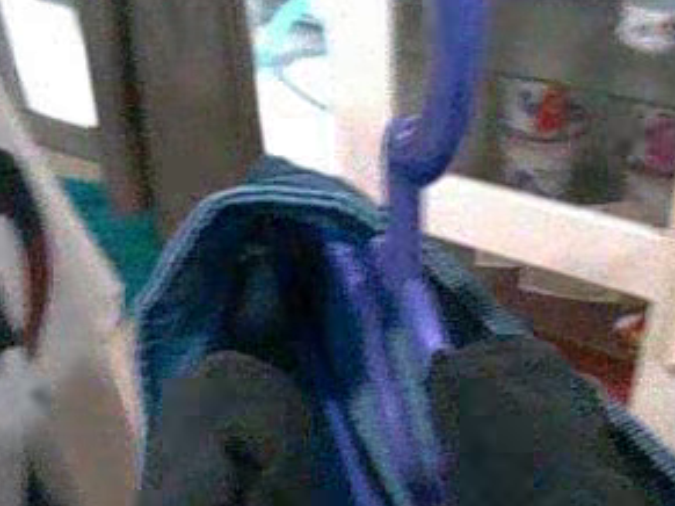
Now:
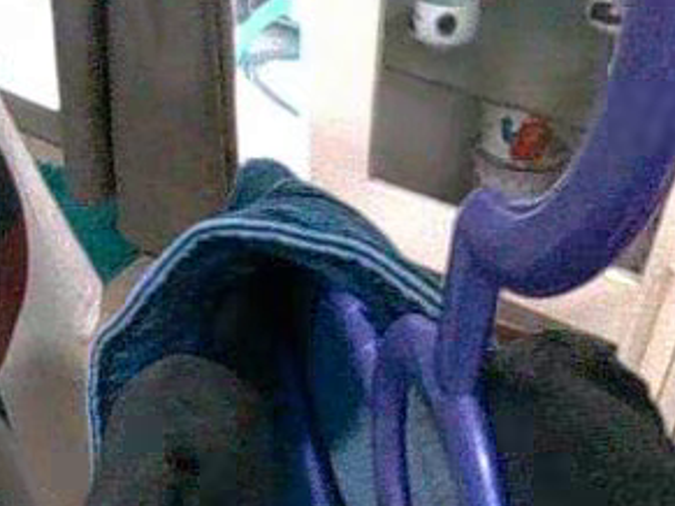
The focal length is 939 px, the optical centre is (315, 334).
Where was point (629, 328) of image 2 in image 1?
[662, 281]
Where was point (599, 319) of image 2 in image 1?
[634, 275]
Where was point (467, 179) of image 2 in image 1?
[491, 155]
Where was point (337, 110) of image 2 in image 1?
[360, 101]
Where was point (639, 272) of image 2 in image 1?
[664, 227]
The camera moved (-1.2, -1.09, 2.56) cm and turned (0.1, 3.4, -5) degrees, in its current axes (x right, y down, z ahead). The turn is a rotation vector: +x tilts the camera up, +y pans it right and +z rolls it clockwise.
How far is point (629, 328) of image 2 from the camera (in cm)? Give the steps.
In image 1: (662, 281)
Lens distortion: small
With the camera's turn undone = (662, 281) rotated by (-0.1, -3.4, 5) degrees = (603, 311)
Shift in x = 603 - 629 = -26 px
Pixels from centre = 603 - 315 = 288 px
Depth = (focal length × move right - pixels from centre × move ahead) / shift = (939 × (-1.2) - 288 × 2.56) / (-26) = (-1126.8 - 737.28) / (-26) = -1864.08 / (-26) = 71.7 cm
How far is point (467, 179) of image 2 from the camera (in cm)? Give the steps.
In image 1: (491, 155)
Lens distortion: small
With the camera's turn undone = (491, 155) rotated by (-0.1, -3.4, 5) degrees = (449, 172)
Shift in x = 449 - 467 = -18 px
Pixels from centre = 449 - 315 = 134 px
Depth = (focal length × move right - pixels from centre × move ahead) / shift = (939 × (-1.2) - 134 × 2.56) / (-18) = (-1126.8 - 343.04) / (-18) = -1469.84 / (-18) = 81.7 cm
